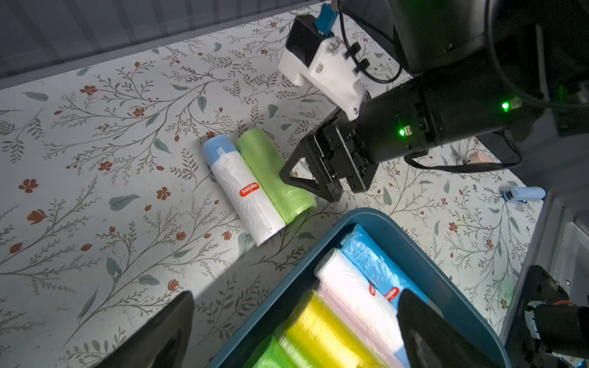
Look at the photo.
Depth to the spot at (122, 224), please. No need to be exact.
249 mm.
How far from the camera would you say the spot at (401, 197) is? No need to be exact.
369 mm.
Depth estimate for the spot at (217, 155), please. No need to be exact.
264 mm.
How much farther than the spot at (416, 45) is the spot at (375, 332) from the camera? No need to be exact.
111 mm.
Find the depth of the spot at (143, 102). No need to be exact.
315 mm.
Tell me the distance from the viewpoint to the spot at (470, 267). No need to be exact.
349 mm.
Q: distance between the spot at (122, 224) and the spot at (401, 197)? No need to be exact.
418 mm.
